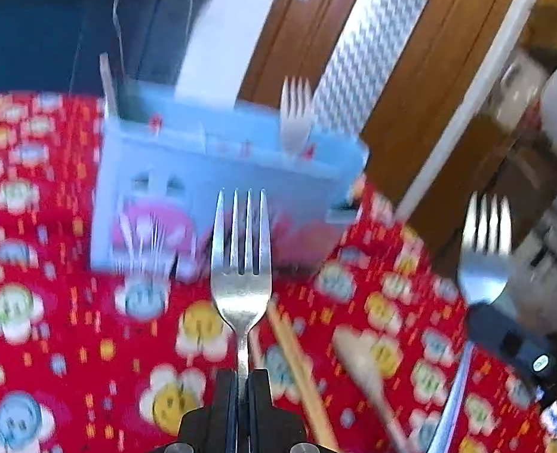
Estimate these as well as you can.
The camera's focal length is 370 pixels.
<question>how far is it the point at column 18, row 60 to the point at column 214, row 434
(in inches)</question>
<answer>Roughly 34.5 inches.</answer>
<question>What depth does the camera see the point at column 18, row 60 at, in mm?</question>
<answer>Estimated at 608 millimeters.</answer>
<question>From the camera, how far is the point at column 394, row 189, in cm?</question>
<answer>Somewhere near 165.5 centimeters.</answer>
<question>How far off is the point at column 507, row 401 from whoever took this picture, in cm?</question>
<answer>Looks like 27.6 centimeters.</answer>
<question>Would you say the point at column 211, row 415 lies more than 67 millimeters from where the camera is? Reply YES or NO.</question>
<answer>YES</answer>
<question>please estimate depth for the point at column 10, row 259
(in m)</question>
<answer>0.215 meters.</answer>
